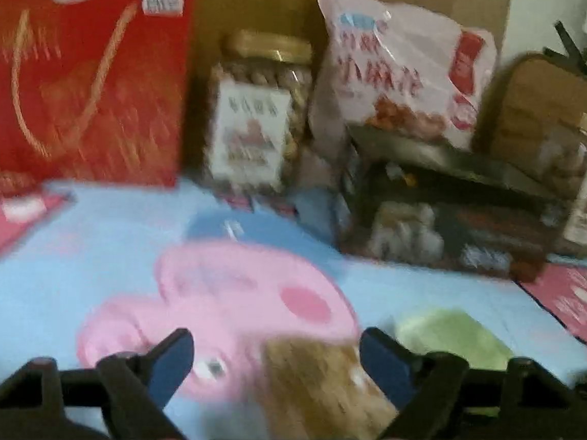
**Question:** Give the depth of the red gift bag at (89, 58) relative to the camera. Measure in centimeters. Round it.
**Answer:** 27 centimeters

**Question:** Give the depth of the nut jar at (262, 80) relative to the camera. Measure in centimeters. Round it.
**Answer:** 31 centimeters

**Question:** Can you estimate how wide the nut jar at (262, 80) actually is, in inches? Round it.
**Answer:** 4 inches

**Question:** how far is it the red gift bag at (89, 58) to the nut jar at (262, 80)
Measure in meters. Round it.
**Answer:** 0.16 meters

